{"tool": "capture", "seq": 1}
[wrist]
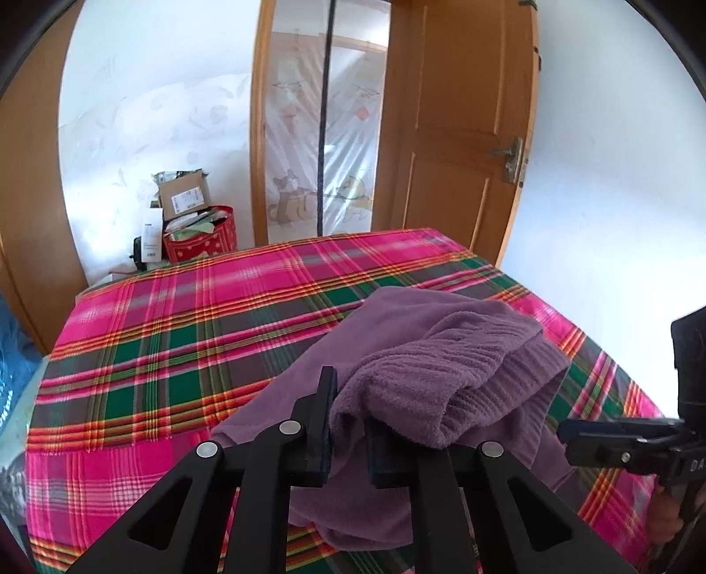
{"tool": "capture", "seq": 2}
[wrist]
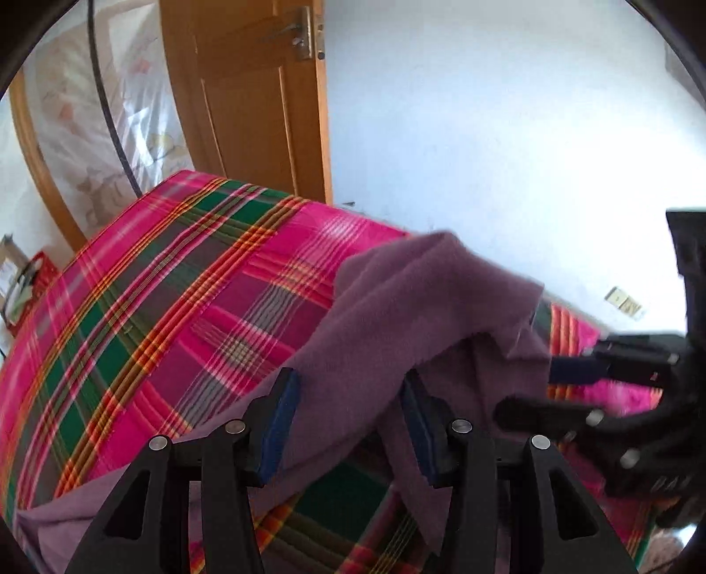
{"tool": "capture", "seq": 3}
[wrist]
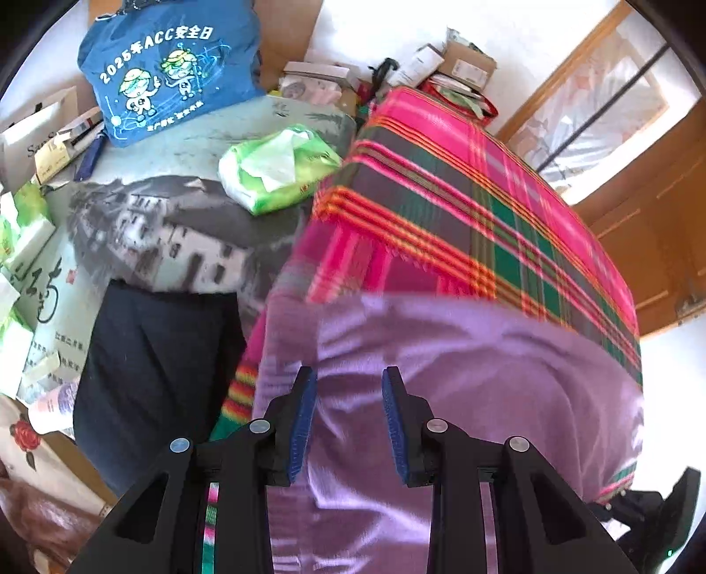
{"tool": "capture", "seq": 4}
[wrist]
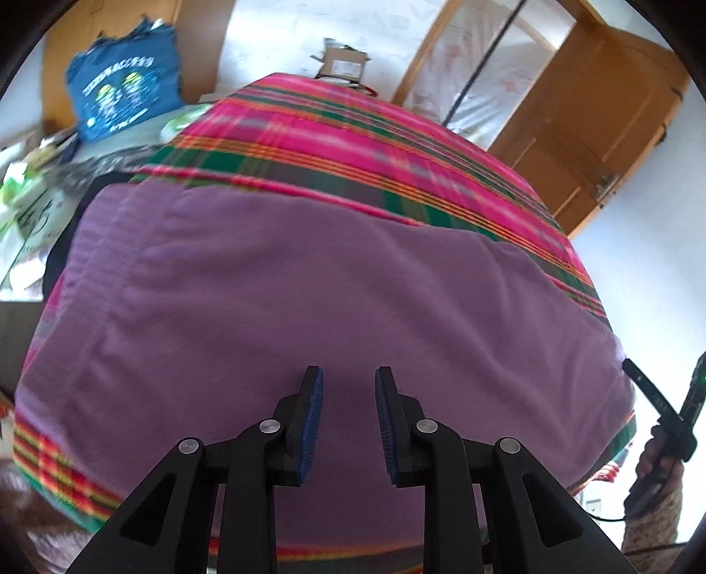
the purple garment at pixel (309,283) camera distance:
15.5 cm
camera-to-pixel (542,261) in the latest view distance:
31.9 cm
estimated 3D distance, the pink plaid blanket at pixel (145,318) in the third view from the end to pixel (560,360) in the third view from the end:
29.7 cm
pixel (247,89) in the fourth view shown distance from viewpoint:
30.7 cm
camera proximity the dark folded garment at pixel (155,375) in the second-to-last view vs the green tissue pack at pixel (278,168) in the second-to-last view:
the dark folded garment
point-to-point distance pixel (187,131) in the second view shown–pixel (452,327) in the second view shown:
163.3 cm
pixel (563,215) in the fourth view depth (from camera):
93.7 cm
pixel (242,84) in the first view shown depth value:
80.2 cm
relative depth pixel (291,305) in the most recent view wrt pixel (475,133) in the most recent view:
-135.6 cm
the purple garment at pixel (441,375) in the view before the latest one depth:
15.2 cm
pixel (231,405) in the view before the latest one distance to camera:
12.0 cm
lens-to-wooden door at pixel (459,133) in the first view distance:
93.7 cm
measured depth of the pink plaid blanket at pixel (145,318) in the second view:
17.7 cm
